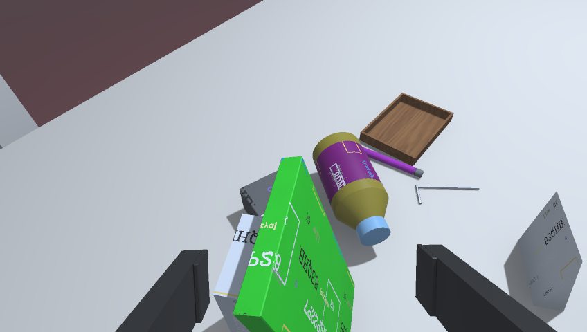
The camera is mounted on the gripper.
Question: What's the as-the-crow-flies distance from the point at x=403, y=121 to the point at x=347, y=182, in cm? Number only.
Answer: 18.7

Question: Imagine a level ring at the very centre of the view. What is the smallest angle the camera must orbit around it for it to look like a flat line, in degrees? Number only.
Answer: 47

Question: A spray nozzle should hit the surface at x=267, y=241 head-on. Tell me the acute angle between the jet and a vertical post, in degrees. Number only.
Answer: 16

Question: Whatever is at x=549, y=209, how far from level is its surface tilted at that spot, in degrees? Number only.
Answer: 90

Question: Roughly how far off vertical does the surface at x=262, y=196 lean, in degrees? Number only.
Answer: 90

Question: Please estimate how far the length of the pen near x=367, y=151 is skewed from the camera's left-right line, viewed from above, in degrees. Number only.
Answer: 33

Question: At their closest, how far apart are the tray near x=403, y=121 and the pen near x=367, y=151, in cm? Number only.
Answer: 0.7

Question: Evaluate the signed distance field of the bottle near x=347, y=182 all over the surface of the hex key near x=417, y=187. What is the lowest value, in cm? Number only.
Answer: 4.9

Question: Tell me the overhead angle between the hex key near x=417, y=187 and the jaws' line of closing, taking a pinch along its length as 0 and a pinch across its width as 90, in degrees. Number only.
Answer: 6

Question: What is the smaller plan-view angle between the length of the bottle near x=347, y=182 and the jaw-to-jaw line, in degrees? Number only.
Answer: 78

